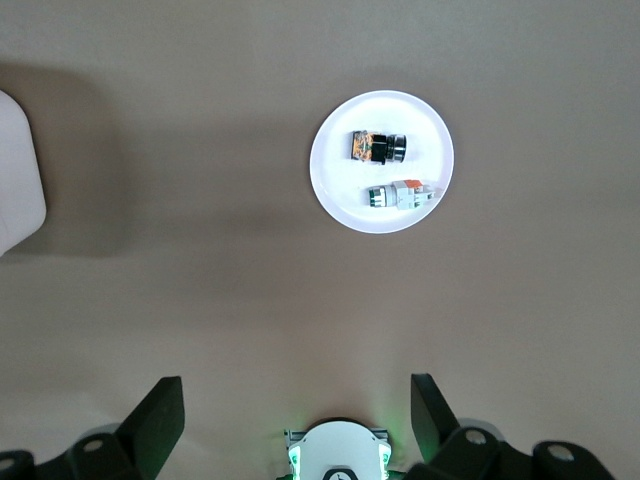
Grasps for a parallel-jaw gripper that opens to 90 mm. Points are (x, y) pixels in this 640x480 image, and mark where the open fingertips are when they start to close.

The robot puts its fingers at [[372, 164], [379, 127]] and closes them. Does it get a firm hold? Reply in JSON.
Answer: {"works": true}

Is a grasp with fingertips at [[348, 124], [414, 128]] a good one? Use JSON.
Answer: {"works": false, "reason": "slips"}

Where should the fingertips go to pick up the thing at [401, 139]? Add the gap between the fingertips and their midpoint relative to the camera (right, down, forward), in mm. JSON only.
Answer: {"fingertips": [[374, 168], [378, 124]], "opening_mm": 56, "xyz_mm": [69, -120, 492]}

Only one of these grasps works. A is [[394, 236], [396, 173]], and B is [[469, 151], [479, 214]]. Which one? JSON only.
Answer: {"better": "A", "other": "misses"}

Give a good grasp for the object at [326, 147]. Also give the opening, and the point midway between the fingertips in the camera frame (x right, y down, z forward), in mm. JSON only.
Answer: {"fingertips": [[381, 176], [409, 230]], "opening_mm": 87, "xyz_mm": [99, -51, 521]}

